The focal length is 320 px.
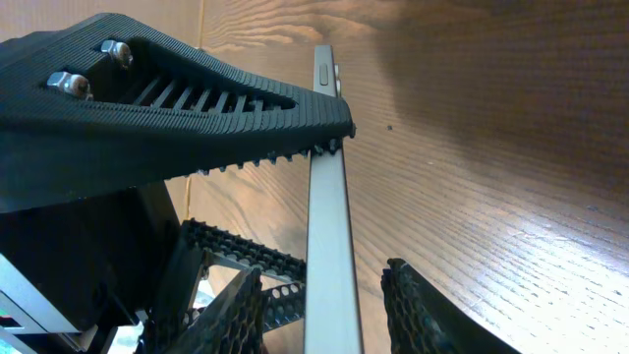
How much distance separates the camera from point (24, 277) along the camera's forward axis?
2.75 inches

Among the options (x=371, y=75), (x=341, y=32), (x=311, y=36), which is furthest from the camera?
(x=311, y=36)

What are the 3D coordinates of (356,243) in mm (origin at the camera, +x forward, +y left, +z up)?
(252, -35, -54)

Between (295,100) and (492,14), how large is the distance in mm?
144

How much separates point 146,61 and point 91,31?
0.52 inches

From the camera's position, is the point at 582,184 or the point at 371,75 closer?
the point at 582,184

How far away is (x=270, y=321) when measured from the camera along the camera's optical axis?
4.88 inches

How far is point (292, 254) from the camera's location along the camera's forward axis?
0.341 meters

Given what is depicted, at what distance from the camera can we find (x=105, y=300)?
0.102 meters

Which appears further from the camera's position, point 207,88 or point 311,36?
point 311,36

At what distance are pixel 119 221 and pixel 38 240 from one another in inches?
1.52

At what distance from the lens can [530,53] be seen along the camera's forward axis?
0.148m

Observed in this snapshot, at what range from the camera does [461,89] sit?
17.7cm

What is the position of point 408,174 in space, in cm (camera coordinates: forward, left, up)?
(20.9, -6.4, 0.1)

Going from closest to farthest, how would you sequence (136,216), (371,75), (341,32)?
1. (136,216)
2. (371,75)
3. (341,32)

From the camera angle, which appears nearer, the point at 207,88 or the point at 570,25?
the point at 207,88

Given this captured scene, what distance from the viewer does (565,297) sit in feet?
0.443

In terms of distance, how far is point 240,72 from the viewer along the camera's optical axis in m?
0.084

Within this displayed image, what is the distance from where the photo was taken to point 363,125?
247 mm

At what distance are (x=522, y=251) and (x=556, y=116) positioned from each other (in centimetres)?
6.3

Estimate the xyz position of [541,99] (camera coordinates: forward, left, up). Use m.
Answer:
(0.144, -0.105, 0.034)

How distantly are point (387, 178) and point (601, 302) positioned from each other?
0.126 metres

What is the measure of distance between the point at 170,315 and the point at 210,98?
92mm
